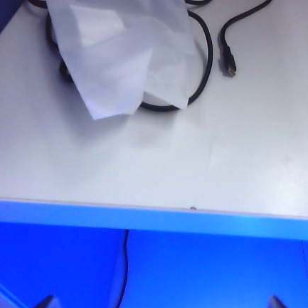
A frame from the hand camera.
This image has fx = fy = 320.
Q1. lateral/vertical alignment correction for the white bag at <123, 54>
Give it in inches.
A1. 1.4 to the left / 1.8 up

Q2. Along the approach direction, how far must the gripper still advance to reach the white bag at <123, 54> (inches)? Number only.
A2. 6.0

